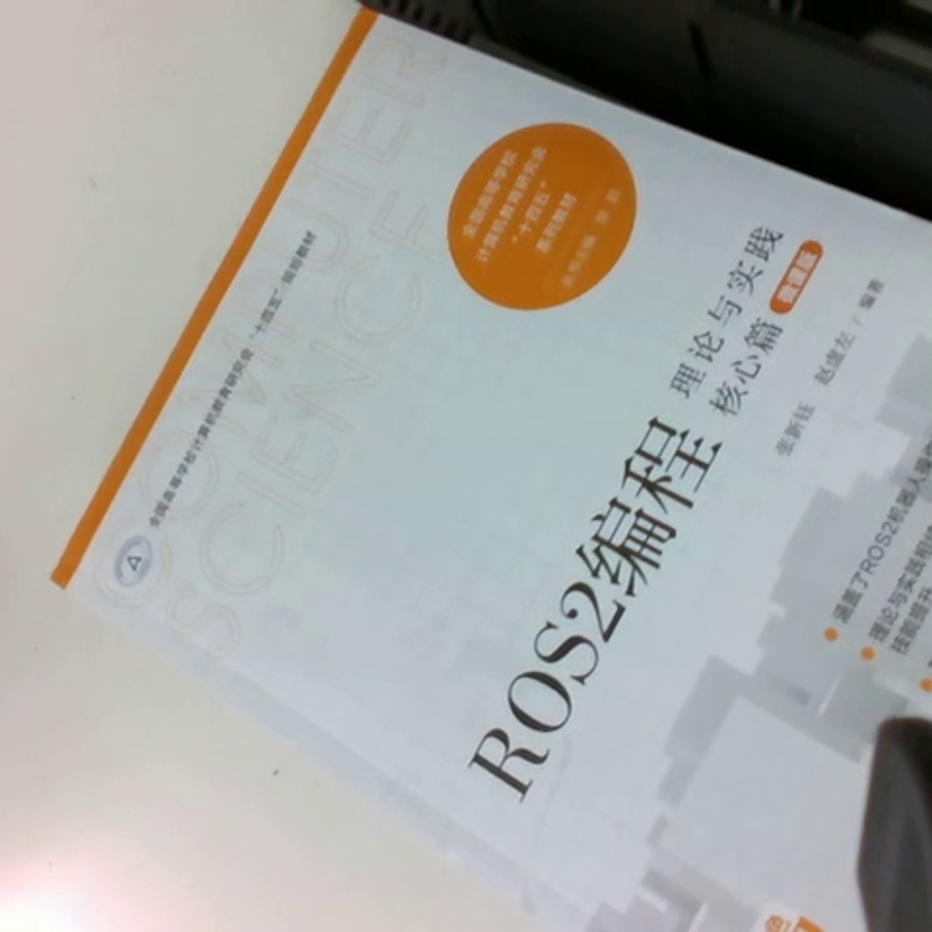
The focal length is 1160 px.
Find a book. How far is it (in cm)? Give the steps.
Pixel: (581, 465)
Edges: (495, 883), (768, 166)
Apparent size = sqrt((768 - 495)^2 + (883 - 166)^2) = 767 px
Physical size ≈ 20.3 cm
Depth = focal length * physical size / apparent size = 1160 * 20.3 / 767 = 30.7 cm
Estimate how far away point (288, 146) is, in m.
0.359
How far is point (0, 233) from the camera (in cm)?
40.3
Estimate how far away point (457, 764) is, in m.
0.314
